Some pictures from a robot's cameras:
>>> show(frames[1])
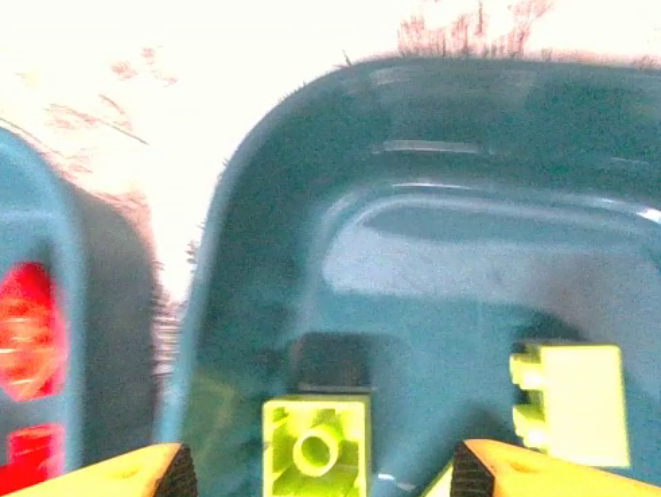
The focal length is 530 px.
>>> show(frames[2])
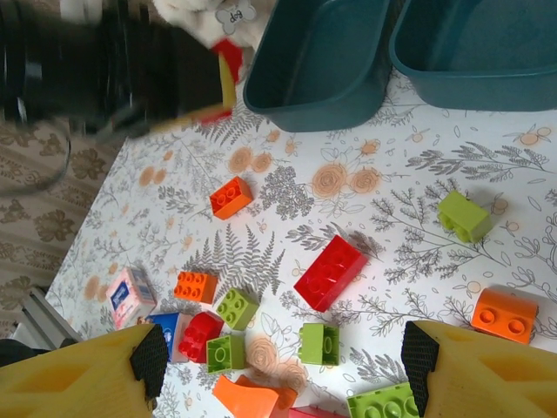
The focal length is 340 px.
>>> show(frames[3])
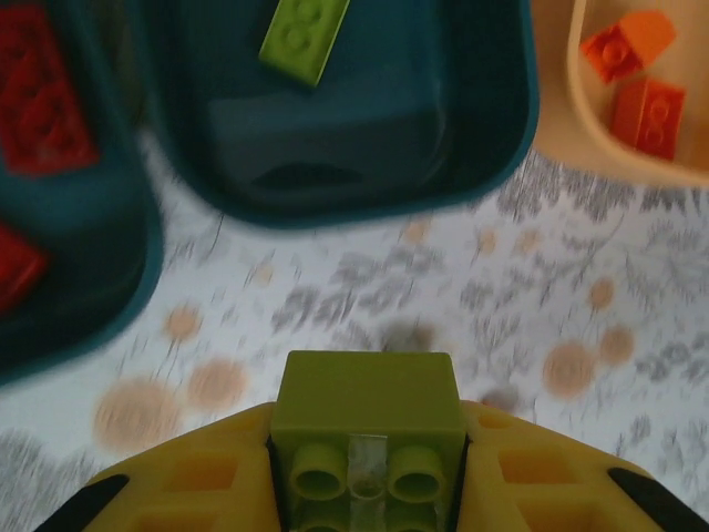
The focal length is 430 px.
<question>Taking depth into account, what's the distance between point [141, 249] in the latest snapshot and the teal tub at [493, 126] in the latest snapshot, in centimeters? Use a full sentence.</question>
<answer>The Euclidean distance from point [141, 249] in the latest snapshot to the teal tub at [493, 126] in the latest snapshot measures 18.3 cm.</answer>
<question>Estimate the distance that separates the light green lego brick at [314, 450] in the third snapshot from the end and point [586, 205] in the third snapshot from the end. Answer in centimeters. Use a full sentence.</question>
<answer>The direct distance between the light green lego brick at [314, 450] in the third snapshot from the end and point [586, 205] in the third snapshot from the end works out to 12.0 cm.</answer>
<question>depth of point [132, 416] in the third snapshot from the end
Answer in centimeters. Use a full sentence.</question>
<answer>Looking through the camera, point [132, 416] in the third snapshot from the end is about 16.6 cm away.</answer>
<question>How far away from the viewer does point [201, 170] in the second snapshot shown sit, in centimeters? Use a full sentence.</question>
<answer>The distance from the camera to point [201, 170] in the second snapshot shown is 50.4 cm.</answer>
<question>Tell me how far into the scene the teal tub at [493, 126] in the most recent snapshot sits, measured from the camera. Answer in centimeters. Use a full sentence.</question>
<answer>From where the picture was taken, the teal tub at [493, 126] in the most recent snapshot is about 21.0 cm away.</answer>
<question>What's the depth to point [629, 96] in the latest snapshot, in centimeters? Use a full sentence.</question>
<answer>Measured from the camera, point [629, 96] in the latest snapshot is 26.4 cm away.</answer>
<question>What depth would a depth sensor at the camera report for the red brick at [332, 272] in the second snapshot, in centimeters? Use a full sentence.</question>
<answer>The red brick at [332, 272] in the second snapshot sits 30.1 cm from the camera.</answer>
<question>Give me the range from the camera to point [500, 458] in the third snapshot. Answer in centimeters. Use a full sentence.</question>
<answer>The estimated depth of point [500, 458] in the third snapshot from the camera is 6.7 cm.</answer>
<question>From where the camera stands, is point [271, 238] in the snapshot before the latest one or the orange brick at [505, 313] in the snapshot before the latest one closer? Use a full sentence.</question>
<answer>In the depth comparison of point [271, 238] in the snapshot before the latest one and the orange brick at [505, 313] in the snapshot before the latest one, the closer one is the orange brick at [505, 313] in the snapshot before the latest one.</answer>
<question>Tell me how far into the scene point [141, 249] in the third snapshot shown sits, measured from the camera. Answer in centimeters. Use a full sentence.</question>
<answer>The estimated depth of point [141, 249] in the third snapshot shown from the camera is 21.2 cm.</answer>
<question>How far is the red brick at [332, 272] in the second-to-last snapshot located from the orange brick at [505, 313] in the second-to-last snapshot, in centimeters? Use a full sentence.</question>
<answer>The segment joining the red brick at [332, 272] in the second-to-last snapshot and the orange brick at [505, 313] in the second-to-last snapshot has a length of 13.1 cm.</answer>
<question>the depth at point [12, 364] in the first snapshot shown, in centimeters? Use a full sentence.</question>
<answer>Point [12, 364] in the first snapshot shown appears at a camera distance of 19.3 cm.</answer>
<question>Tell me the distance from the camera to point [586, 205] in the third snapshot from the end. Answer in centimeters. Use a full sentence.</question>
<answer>The range from the camera to point [586, 205] in the third snapshot from the end is 17.4 cm.</answer>
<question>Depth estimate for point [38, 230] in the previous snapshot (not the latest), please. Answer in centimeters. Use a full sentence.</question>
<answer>The depth of point [38, 230] in the previous snapshot (not the latest) is 66.1 cm.</answer>
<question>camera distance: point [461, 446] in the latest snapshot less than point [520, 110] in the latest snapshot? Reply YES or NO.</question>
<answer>YES.</answer>
